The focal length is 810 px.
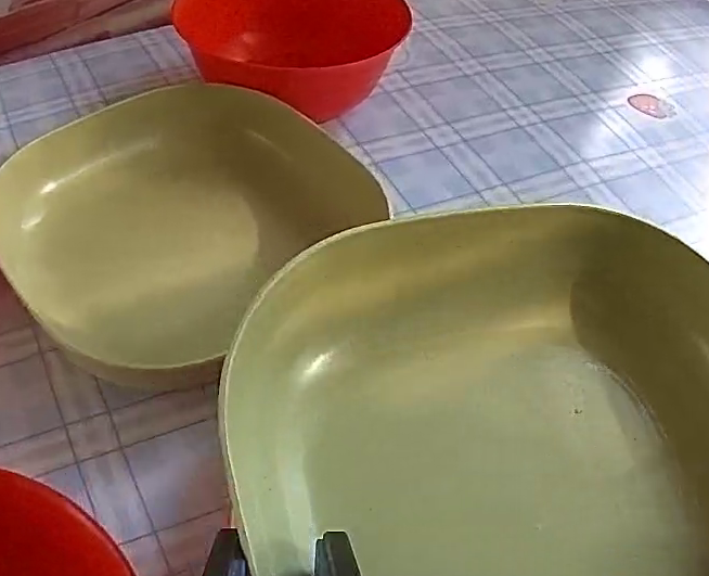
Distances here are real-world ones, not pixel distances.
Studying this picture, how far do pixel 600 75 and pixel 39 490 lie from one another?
0.41 metres

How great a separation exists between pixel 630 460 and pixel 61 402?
20.0 cm

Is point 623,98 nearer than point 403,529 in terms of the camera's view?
No

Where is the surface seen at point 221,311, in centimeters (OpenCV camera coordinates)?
(-5.2, 0.9, 31.7)

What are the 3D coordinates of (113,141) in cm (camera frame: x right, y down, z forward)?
(-10.9, -6.8, 35.5)

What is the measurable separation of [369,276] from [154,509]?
0.13 m

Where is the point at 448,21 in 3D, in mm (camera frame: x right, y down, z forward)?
(63, -174, 509)

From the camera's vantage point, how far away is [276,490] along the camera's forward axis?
0.15 m

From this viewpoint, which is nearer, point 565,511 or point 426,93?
point 565,511

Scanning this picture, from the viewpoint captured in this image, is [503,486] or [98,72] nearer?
[503,486]

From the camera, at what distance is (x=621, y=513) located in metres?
0.17

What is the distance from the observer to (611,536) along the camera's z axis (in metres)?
0.17

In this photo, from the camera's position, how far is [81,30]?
568 mm

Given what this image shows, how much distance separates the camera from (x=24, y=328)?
0.30m

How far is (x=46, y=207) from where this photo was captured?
0.33m

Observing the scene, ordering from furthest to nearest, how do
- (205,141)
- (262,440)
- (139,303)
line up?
(205,141) → (139,303) → (262,440)

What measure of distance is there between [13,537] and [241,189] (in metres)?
0.20

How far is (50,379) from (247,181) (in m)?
0.13

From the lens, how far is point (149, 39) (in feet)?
1.54

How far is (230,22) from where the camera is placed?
425mm

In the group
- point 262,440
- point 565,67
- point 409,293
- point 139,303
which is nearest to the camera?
point 262,440

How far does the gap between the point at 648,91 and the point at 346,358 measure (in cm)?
37.7

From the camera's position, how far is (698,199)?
1.336 feet
